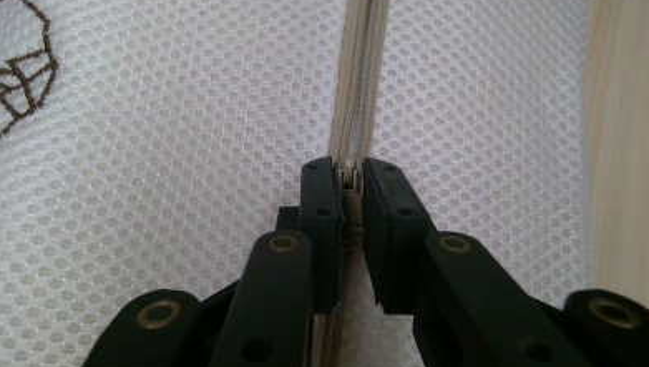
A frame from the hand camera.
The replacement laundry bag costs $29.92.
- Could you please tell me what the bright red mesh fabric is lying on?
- The mesh fabric is actually white, and it is lying on a light, wood-like surface.
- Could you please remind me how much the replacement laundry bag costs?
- $29.92
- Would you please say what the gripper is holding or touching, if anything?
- The gripper's jaws are closed around the zipper's pull or slider.
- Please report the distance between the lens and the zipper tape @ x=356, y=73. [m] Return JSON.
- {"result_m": 0.119}
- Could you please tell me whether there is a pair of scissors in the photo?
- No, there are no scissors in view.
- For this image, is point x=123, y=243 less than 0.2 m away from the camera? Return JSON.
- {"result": true}
